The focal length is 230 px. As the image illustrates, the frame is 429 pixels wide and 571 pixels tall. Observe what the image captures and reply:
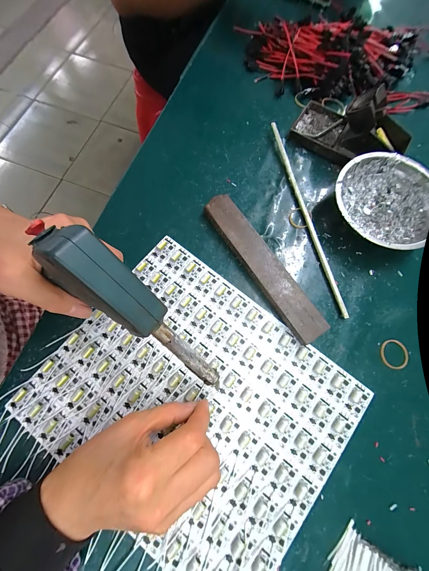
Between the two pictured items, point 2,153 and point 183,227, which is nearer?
point 183,227

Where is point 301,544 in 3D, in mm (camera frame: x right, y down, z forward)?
(80, 237, 213)

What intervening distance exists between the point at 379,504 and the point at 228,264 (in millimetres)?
279

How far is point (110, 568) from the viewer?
0.202m

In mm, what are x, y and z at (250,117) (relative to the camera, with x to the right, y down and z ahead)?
(53, -247, 340)

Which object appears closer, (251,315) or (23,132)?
(251,315)

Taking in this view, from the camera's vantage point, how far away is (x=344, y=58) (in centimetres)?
30.6

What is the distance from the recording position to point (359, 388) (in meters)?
0.245

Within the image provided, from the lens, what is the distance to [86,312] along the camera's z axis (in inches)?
7.78

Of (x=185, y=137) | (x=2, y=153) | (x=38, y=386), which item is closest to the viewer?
(x=38, y=386)

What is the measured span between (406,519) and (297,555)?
10.8cm

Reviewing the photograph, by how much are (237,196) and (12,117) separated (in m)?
1.911

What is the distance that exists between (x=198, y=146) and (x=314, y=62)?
19.8cm

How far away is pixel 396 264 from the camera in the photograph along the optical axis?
0.283 m

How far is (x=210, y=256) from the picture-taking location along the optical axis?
0.280m

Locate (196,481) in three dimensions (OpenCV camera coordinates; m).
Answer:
(-0.013, 0.142, 0.168)

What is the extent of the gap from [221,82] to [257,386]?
0.444 meters

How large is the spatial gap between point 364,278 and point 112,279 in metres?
0.279

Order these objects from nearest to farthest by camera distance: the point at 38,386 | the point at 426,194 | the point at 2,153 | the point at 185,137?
the point at 38,386 < the point at 426,194 < the point at 185,137 < the point at 2,153

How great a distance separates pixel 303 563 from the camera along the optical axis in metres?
0.209

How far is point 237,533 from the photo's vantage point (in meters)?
0.210

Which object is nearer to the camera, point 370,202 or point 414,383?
point 414,383

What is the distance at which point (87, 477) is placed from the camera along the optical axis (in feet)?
0.524
